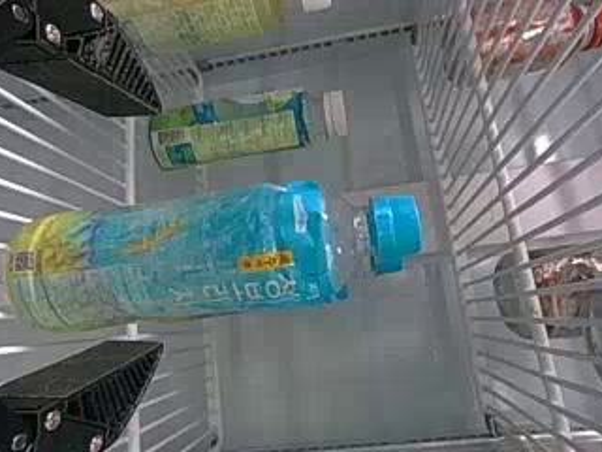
How long is the blue bottle in reality? (Unit: mm) Tell me briefly.
around 203 mm

If I'm looking through this camera, how far away is the blue bottle? (Unit: mm) Tell me briefly.
Roughly 185 mm.

I'm curious how wide the blue bottle is. (Unit: mm) Tell me briefly.
59 mm wide.

